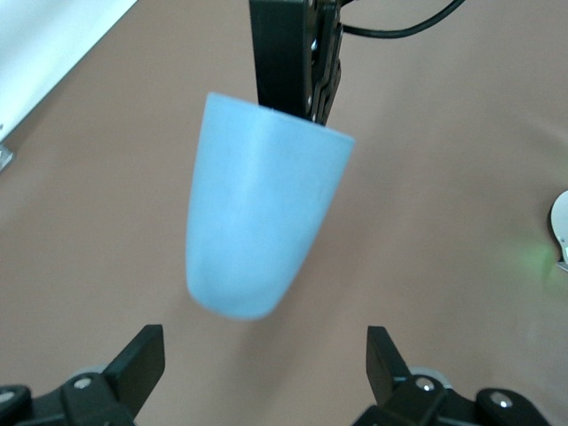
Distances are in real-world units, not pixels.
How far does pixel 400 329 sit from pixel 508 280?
0.741ft

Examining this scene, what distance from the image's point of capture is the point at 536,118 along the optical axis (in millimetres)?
703

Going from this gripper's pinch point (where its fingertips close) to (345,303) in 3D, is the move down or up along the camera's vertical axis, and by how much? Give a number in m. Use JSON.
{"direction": "down", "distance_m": 0.088}

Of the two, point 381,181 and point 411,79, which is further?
point 411,79

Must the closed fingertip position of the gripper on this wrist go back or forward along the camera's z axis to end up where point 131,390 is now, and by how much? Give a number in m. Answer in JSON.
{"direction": "back", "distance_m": 0.044}

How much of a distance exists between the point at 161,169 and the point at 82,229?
17.0cm

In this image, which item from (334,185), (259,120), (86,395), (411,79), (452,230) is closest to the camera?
(86,395)

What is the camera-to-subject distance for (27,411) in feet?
0.32

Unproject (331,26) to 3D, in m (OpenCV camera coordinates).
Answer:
(0.030, -0.130, 0.233)

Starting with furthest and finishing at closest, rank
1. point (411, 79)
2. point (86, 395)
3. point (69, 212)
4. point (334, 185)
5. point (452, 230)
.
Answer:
point (411, 79) → point (452, 230) → point (69, 212) → point (334, 185) → point (86, 395)

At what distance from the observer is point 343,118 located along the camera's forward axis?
67.2 cm

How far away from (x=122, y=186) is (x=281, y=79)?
1.600 ft

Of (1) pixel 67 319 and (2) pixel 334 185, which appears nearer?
(2) pixel 334 185

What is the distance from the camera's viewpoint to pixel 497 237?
2.106 feet

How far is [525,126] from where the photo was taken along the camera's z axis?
697mm

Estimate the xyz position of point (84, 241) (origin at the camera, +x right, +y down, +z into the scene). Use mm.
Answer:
(-347, 43, 587)

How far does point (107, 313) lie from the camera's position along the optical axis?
0.57 metres

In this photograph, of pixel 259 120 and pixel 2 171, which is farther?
pixel 2 171

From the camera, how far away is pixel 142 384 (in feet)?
0.42

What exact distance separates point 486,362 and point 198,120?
677 millimetres

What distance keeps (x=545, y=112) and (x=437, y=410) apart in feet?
2.73

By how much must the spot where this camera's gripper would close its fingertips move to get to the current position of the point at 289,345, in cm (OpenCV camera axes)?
(1.5, 15.4, 41.1)

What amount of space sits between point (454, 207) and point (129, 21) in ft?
2.42

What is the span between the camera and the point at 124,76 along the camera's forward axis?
0.66 meters

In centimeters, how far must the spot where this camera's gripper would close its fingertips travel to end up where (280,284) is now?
5.9

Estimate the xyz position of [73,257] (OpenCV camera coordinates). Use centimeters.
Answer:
(-36.3, 7.0, 58.0)

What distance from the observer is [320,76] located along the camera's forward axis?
238 mm
